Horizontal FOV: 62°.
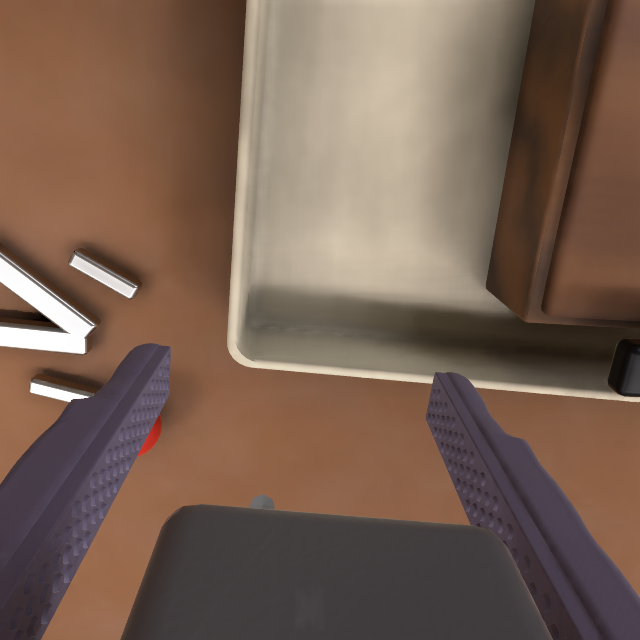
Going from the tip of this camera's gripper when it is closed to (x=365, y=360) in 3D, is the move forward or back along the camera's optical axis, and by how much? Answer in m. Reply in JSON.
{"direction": "forward", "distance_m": 0.045}

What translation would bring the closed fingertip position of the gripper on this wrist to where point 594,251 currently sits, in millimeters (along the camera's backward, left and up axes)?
(-9, -96, 42)

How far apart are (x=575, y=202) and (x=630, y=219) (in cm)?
2.0

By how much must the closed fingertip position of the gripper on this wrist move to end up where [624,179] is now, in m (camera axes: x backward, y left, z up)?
(-0.001, -0.102, 0.064)

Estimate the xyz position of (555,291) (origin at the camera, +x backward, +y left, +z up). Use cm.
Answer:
(-18.2, -8.0, 1.0)

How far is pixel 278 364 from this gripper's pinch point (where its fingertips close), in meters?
0.036

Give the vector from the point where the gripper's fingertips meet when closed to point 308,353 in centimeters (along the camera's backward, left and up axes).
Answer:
(-4.5, -0.1, 0.6)

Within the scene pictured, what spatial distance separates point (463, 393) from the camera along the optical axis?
0.499 feet

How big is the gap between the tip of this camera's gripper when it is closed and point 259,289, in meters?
0.073

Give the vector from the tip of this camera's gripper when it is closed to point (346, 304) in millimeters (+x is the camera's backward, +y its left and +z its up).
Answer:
(-66, -17, 26)

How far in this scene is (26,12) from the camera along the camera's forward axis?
7.77 inches

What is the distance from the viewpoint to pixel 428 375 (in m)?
0.206

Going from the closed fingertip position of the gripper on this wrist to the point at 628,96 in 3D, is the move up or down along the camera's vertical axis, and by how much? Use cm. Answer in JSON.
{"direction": "up", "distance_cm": 8.7}

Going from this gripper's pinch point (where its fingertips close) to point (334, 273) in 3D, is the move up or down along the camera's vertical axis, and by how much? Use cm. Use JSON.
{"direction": "up", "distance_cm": 4.0}

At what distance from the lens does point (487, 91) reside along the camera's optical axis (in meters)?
0.206

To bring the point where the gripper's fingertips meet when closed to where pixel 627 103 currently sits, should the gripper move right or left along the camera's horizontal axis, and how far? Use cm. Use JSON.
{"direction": "right", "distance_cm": 9.8}

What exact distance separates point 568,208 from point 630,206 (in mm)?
19

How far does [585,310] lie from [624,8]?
0.091m

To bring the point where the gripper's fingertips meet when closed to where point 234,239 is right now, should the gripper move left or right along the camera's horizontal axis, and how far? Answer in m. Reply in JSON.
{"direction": "left", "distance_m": 0.024}

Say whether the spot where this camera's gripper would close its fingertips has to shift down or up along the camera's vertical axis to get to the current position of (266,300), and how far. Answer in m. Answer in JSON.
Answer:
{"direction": "up", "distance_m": 0.028}
